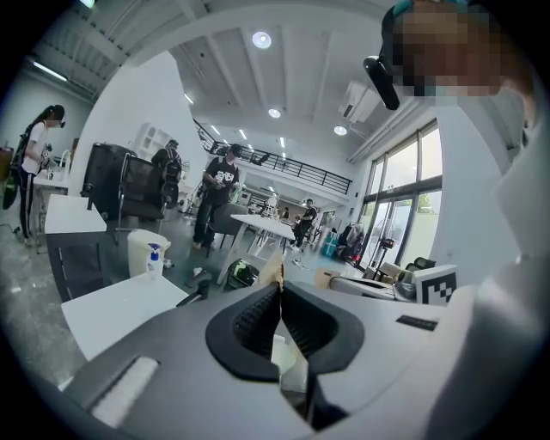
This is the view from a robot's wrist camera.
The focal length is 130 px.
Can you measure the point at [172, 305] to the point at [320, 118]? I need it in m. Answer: approximately 6.63m
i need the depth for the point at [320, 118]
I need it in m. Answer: approximately 4.56m
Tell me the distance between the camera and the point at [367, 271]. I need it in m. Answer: approximately 2.24m
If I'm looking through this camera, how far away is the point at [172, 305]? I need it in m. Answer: approximately 0.32m
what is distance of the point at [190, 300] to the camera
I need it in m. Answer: approximately 0.27m
